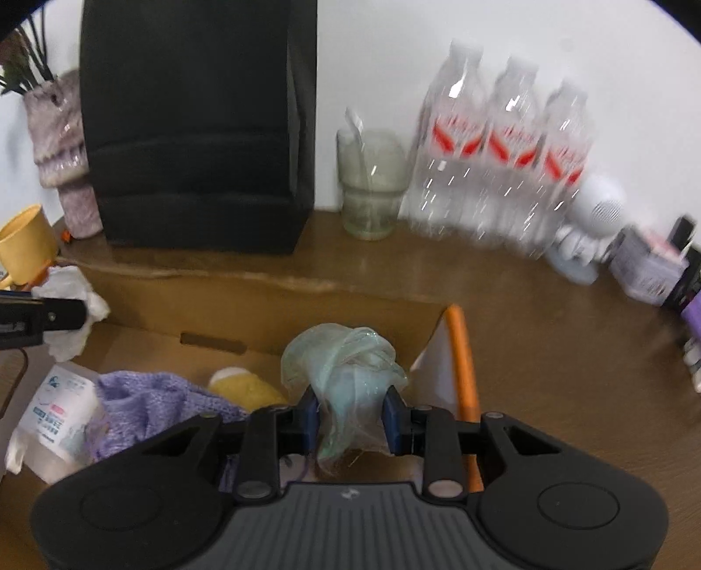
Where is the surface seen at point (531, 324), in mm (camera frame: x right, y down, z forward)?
(173, 8, 281)

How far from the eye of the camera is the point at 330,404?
126mm

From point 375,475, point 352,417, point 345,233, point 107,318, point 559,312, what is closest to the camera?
point 352,417

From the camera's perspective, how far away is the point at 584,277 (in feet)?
1.115

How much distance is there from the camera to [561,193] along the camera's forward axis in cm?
29.4

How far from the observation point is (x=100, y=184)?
268mm

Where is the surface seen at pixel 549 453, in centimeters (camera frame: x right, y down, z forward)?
(5.0, 3.5, 6.7)

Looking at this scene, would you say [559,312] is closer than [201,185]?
No

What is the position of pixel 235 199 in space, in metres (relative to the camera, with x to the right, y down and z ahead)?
(-0.111, -0.110, 0.282)

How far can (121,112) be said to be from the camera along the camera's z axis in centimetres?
21.4

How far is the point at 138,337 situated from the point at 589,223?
1.581 ft

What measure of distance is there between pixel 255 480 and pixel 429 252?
1.062 ft

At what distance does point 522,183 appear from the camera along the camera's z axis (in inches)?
11.76

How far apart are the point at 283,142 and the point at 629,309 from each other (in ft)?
1.475

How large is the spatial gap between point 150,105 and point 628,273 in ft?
1.994

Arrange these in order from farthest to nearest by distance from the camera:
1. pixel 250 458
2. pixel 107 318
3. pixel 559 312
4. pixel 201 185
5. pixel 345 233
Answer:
pixel 345 233 → pixel 559 312 → pixel 201 185 → pixel 107 318 → pixel 250 458

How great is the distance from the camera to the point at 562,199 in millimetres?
302

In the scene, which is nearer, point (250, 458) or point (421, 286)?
point (250, 458)

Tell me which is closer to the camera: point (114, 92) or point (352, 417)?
point (352, 417)

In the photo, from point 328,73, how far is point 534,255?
329 mm

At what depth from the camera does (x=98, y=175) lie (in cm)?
25.9

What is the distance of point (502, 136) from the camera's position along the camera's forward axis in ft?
0.859

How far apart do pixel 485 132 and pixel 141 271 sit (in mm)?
326
